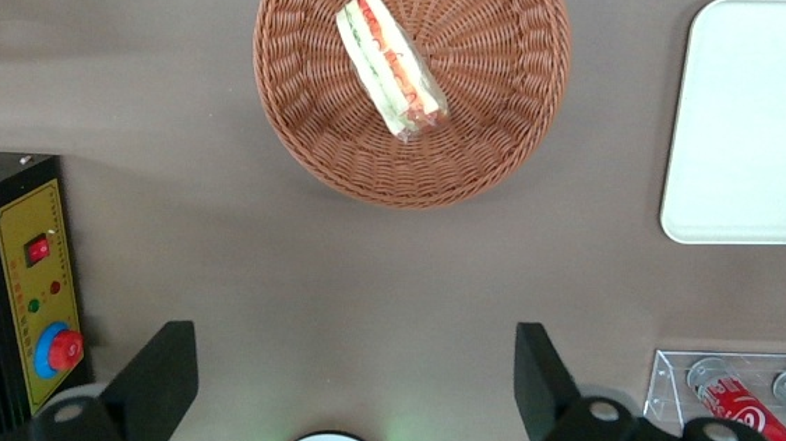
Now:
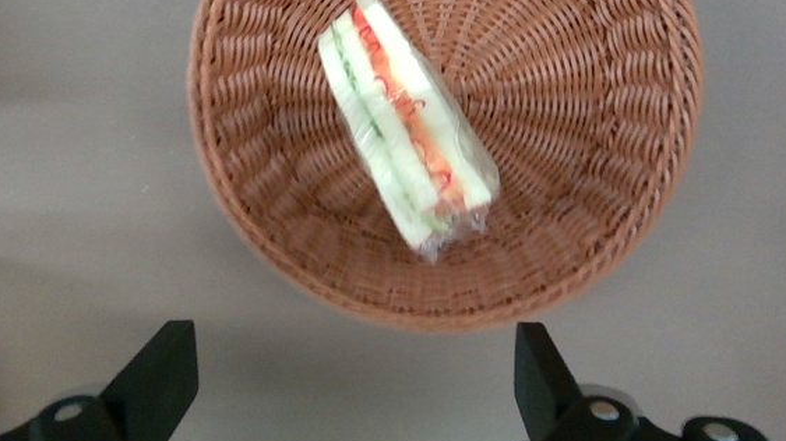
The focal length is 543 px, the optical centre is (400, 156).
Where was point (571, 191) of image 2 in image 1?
[496, 121]
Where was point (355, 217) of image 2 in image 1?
[354, 136]
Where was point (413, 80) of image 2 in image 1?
[396, 42]
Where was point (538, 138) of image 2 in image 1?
[475, 85]
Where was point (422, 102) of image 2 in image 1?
[401, 54]
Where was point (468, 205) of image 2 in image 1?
[426, 112]
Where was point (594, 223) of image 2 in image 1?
[508, 139]
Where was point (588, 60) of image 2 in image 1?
[507, 35]
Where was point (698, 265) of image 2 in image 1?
[581, 175]
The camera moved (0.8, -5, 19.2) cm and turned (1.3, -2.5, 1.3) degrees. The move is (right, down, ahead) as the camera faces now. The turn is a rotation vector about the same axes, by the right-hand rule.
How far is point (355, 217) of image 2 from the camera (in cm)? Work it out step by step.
Match in image 1: (354, 136)
Lens distortion: small
With the camera's turn undone = (354, 136) rotated by (-1.3, 2.5, -1.3) degrees = (378, 149)
Shift in y = 149 - 217 = -68 px
Pixels from centre = 149 - 156 = -7 px
Depth = (focal length × move down - pixels from centre × move ahead) / shift = (543 × (-5) - (-7) × 19.2) / (-68) = (-2715 - (-134.4)) / (-68) = -2580.6 / (-68) = 37.9 cm
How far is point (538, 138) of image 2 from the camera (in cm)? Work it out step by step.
Match in image 1: (475, 85)
Lens distortion: small
With the camera's turn undone = (475, 85) rotated by (-1.3, 2.5, -1.3) degrees = (498, 95)
Shift in y = 95 - 138 = -43 px
Pixels from centre = 95 - 156 = -61 px
Depth = (focal length × move down - pixels from centre × move ahead) / shift = (543 × (-5) - (-61) × 19.2) / (-43) = (-2715 - (-1171.2)) / (-43) = -1543.8 / (-43) = 35.9 cm
